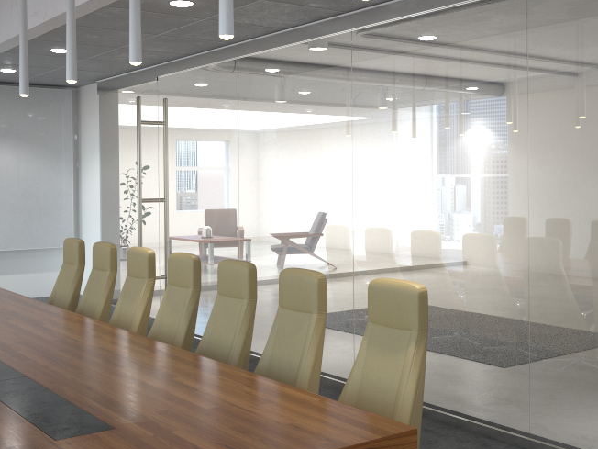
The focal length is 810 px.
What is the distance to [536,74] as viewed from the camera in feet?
18.8

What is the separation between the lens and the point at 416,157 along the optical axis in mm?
6754

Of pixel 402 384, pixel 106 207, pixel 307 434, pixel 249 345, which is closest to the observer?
pixel 307 434

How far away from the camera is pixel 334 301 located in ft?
25.4

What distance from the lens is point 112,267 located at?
7.62 meters

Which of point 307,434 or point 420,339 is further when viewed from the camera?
point 420,339

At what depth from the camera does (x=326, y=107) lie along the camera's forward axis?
7.72 m

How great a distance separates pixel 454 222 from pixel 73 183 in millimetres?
8279

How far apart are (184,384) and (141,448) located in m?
1.04

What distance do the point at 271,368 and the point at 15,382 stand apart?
1.55 meters

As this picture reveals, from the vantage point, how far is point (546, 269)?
574 cm

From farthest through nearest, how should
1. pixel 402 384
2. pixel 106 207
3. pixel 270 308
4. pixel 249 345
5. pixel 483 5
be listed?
pixel 106 207 > pixel 270 308 > pixel 483 5 > pixel 249 345 > pixel 402 384

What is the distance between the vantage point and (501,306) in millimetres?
6085

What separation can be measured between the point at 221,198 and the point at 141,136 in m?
2.28

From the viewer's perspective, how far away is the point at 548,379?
5.77m

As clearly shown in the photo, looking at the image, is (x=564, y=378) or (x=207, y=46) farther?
(x=207, y=46)

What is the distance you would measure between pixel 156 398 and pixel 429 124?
11.6 ft

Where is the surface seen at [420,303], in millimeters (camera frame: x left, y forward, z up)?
(-655, 4388, -424)

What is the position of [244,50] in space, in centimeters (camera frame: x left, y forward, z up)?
(60, 883, 189)

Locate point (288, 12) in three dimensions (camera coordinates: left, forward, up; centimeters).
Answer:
(10, 733, 193)

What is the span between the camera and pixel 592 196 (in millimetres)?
5404

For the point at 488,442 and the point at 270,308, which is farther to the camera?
the point at 270,308

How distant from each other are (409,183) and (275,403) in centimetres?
330
